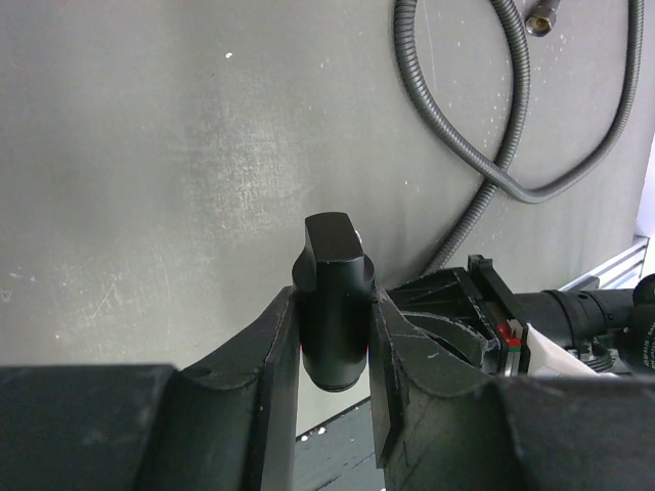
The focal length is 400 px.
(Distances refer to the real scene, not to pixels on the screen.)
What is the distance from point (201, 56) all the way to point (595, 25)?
17.98 inches

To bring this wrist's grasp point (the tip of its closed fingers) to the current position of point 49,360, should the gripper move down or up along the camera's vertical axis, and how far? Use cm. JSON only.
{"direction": "down", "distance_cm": 4.1}

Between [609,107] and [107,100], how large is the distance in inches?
22.88

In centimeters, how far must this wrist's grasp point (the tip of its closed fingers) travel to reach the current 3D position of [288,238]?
13.3

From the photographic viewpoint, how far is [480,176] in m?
0.388

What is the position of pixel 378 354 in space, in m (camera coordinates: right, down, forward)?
(0.011, 0.027, 0.100)

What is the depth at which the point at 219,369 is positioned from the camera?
3.00 inches

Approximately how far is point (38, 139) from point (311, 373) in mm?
166

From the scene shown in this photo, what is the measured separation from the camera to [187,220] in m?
0.233

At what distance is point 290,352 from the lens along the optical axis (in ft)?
0.343

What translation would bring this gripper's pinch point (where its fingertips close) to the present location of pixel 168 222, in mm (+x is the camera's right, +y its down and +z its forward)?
(-94, -33, 77)

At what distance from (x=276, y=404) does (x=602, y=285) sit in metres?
0.726

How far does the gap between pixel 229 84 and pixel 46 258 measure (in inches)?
5.23

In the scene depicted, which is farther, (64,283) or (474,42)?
(474,42)

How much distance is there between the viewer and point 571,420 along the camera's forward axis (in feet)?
0.101

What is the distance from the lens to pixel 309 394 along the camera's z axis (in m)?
0.324

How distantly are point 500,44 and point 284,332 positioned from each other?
1.207 ft

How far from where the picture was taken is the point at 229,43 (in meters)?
0.222

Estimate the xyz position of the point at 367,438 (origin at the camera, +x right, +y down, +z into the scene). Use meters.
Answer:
(0.033, 0.182, 0.376)

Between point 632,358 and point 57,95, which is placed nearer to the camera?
point 57,95

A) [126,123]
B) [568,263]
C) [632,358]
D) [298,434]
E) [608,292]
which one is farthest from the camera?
[568,263]

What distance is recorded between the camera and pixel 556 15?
0.398 meters

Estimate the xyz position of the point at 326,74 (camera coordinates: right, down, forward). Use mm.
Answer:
(-4, -114, 263)

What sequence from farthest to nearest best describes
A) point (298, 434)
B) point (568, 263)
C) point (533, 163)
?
point (568, 263), point (533, 163), point (298, 434)

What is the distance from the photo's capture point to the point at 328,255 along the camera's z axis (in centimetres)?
10.8

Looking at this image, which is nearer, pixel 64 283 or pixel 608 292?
pixel 64 283

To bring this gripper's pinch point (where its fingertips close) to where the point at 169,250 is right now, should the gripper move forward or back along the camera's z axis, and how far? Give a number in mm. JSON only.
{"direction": "forward", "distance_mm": 81}
